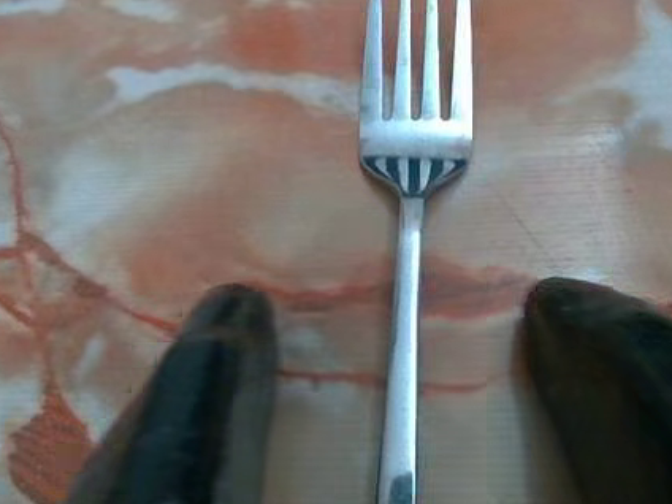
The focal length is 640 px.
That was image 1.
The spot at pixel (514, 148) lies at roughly five inches from the camera.
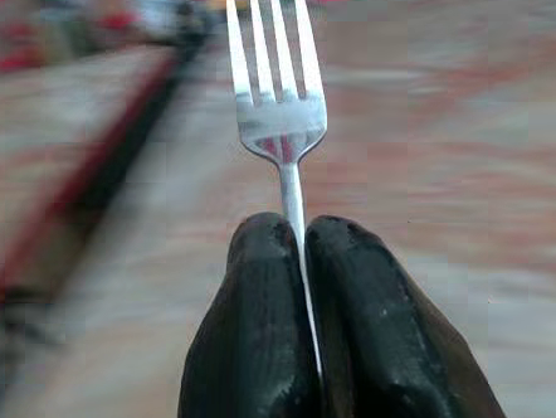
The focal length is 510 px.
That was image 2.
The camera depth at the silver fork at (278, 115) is five inches.
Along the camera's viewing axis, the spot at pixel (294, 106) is five inches out.
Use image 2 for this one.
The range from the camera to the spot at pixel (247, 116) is five inches.
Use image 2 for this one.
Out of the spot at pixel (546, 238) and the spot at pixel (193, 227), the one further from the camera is the spot at pixel (193, 227).
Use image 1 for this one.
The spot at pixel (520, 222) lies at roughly five inches from the camera.
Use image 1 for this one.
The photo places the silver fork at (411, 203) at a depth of five inches.
